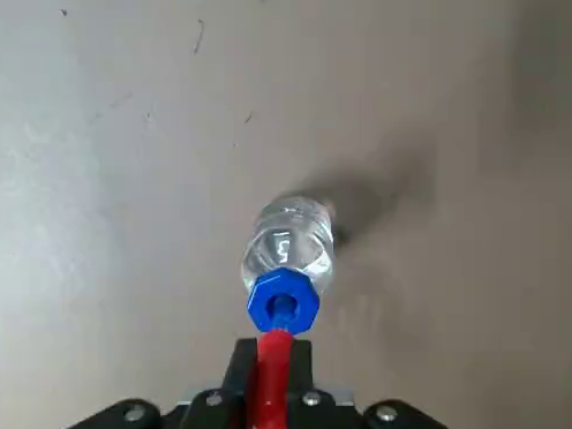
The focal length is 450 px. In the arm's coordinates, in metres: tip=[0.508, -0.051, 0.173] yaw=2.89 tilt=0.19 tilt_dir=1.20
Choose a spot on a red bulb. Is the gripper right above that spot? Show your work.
Red bulb: pixel (272, 382)
Where the gripper would land: (286, 274)
Offset right in the image ≈ 0.001 m
Offset up in the image ≈ 0.008 m, after correcting for the viewing angle (in raw pixels, the point is below the landing spot)
Image right, in the arm's axes = (cos(yaw), sin(yaw)) = (cos(2.89), sin(2.89)) = (-0.969, 0.249)
Image up, in the arm's axes = (-sin(yaw), cos(yaw)) = (-0.249, -0.969)
Move = offset right · image right + offset up · image up = 0.001 · (-0.969, 0.249) + 0.008 · (-0.249, -0.969) = (-0.003, -0.008) m
Goal = tip + move = (0.508, -0.051) + (-0.003, -0.008) = (0.505, -0.059) m
Distance to move = √((-0.003)² + (-0.008)²) = 0.009 m
Lined up (within 0.02 m)? 0.009 < 0.02, so yes
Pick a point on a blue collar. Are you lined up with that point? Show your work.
Blue collar: pixel (281, 300)
Where the gripper would land: (286, 274)
Offset right in the image ≈ -0.002 m
Offset up in the image ≈ -0.015 m
Image right, in the arm's axes = (cos(yaw), sin(yaw)) = (cos(2.89), sin(2.89)) = (-0.969, 0.249)
Image up, in the arm's axes = (-sin(yaw), cos(yaw)) = (-0.249, -0.969)
Move = offset right · image right + offset up · image up = -0.002 · (-0.969, 0.249) + (-0.015) · (-0.249, -0.969) = (0.006, 0.014) m
Goal = tip + move = (0.508, -0.051) + (0.006, 0.014) = (0.514, -0.037) m
Distance to move = √(0.006² + 0.014²) = 0.015 m
Lined up (within 0.02 m)? 0.015 < 0.02, so yes
